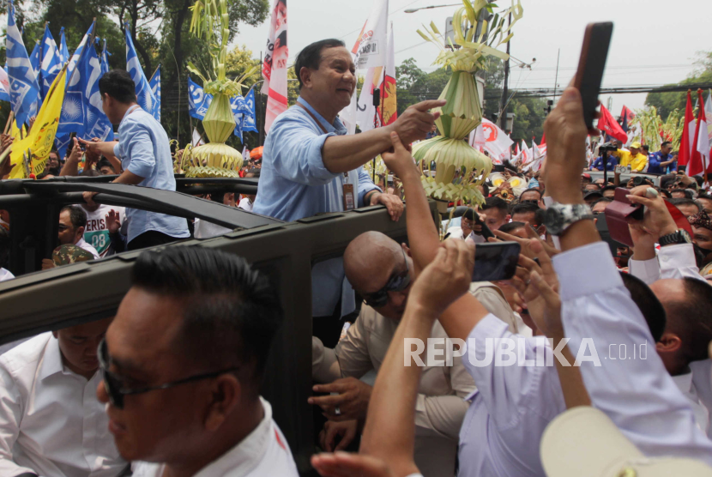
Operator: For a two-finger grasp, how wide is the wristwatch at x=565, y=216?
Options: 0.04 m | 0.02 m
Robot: 0.04 m
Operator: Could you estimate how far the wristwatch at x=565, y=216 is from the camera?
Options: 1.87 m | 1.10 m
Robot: 1.10 m
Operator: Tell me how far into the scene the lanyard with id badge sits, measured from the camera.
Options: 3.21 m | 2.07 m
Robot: 2.07 m
